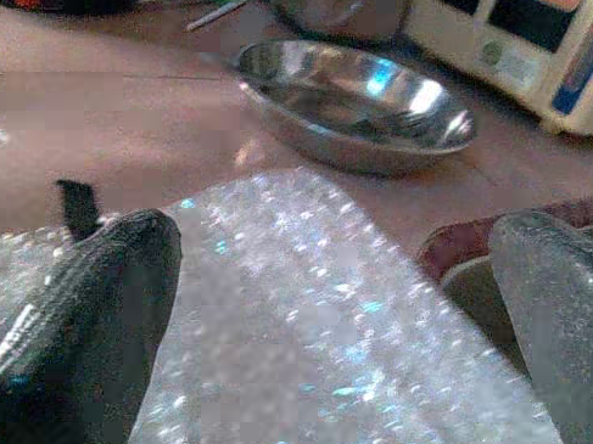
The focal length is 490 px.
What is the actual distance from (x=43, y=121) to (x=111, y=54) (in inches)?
4.30

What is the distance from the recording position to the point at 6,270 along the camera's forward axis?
163mm

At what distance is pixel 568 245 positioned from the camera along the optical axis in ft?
0.25

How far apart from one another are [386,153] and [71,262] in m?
0.21

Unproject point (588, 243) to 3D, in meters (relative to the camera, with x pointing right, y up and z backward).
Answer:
(0.047, -0.004, -0.076)

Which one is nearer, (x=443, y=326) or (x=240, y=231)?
(x=443, y=326)

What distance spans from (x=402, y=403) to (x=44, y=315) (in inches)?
3.69

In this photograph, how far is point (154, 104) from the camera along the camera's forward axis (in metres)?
0.30

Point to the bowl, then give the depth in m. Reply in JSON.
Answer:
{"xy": [356, 105], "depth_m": 0.364}

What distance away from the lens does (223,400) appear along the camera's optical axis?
12.8cm

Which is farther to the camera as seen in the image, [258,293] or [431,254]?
[431,254]

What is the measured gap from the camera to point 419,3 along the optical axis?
0.47 meters

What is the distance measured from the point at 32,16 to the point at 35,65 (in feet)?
0.30

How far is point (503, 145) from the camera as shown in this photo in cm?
37.0

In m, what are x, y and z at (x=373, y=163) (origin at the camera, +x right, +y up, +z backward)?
(0.043, 0.033, -0.273)

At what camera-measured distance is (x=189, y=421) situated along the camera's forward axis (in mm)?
123

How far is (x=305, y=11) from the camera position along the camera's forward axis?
456mm

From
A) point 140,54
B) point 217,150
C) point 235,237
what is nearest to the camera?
point 235,237
